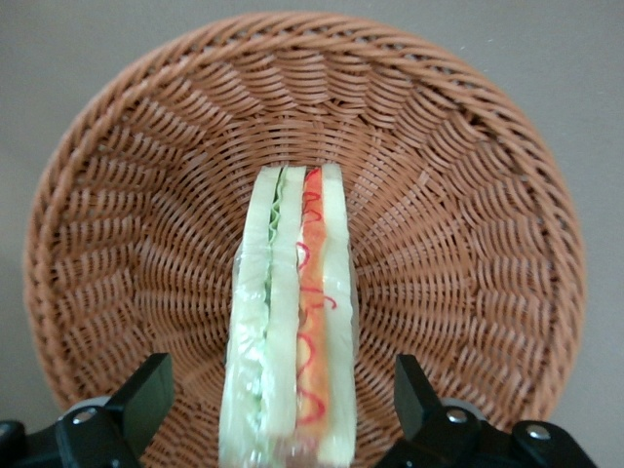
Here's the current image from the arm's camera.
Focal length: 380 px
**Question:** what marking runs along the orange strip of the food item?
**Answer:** A thin red squiggly line runs along it.

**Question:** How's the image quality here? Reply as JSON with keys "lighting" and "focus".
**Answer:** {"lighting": "soft and fairly even, slightly darker toward the corners", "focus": "slightly soft"}

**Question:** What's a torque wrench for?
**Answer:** It tightens a fastener to a set torque so it isn't too loose or too tight.

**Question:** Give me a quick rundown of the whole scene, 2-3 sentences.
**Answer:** A round woven basket sits on a plain grey surface, with a wrapped sandwich inside it. Two black gripper fingers come in from the bottom corners, one on each side. Nothing appears to be held yet.

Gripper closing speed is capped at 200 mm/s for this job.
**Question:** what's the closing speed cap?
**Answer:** 200 mm/s

**Question:** camera to the surface at column 355, row 262 distance pls
**Answer:** 23.7 cm from the camera.

**Question:** Identify whichever of the surface at column 458, row 231 and the sandwich at column 293, row 311 lies farther from the camera.
**Answer:** My answer is the surface at column 458, row 231.

**Question:** Judging from the image, how far is the sandwich at column 293, row 311 from the basket at column 467, row 195?
**Answer:** About 12.9 cm.

**Question:** Range to the basket at column 467, row 195?
**Answer:** The basket at column 467, row 195 sits about 21.9 cm away.

